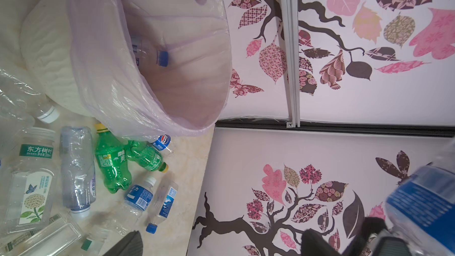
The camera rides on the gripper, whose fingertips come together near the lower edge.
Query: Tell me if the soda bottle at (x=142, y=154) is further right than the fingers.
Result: nope
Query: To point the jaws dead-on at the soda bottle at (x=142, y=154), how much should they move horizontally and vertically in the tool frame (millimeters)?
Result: left by 213 and down by 148
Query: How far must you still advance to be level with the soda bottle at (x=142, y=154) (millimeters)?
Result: 354
